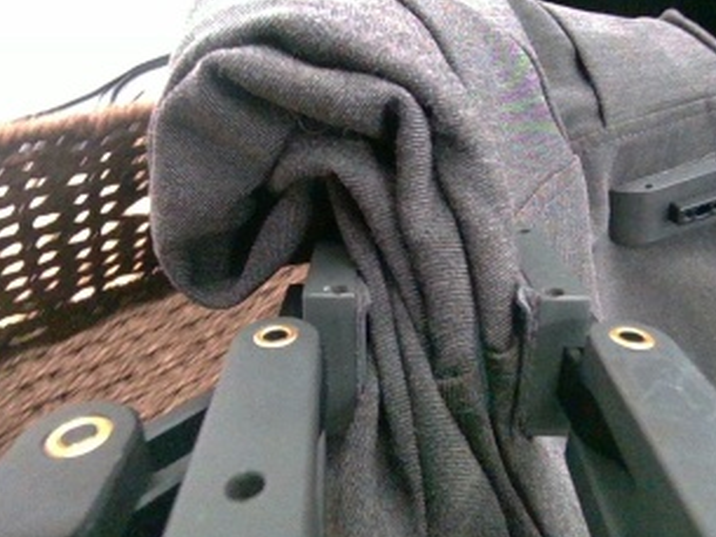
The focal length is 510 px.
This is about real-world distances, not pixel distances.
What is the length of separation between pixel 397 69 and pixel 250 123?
26mm

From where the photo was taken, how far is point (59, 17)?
0.413 meters

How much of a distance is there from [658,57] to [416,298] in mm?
157

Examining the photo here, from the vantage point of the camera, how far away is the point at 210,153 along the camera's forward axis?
9.1cm

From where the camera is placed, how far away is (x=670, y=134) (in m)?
0.176

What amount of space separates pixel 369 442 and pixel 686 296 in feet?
0.554

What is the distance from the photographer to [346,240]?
9.3cm

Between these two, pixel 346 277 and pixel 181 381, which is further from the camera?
pixel 181 381

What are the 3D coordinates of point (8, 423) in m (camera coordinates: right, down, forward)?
(-0.151, 0.067, 0.229)

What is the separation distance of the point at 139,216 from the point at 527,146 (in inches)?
7.60

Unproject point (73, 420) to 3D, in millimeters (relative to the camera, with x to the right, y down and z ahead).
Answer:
(-34, 18, 64)

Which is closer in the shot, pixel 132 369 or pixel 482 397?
pixel 482 397

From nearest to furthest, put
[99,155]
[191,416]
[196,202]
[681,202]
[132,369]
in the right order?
[191,416], [196,202], [681,202], [99,155], [132,369]

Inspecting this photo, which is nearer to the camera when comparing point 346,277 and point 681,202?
point 346,277

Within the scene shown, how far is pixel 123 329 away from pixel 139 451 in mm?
227

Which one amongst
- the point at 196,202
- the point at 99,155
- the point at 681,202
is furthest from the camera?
the point at 99,155

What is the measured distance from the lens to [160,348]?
269 mm

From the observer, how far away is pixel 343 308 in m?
0.083

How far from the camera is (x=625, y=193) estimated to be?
0.579ft

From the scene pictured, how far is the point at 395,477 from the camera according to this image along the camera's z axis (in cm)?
9.0

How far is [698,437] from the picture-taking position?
5.4cm

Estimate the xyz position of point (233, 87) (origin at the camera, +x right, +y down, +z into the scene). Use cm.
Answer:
(-2.0, -2.9, 8.4)

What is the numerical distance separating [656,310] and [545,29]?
0.116m
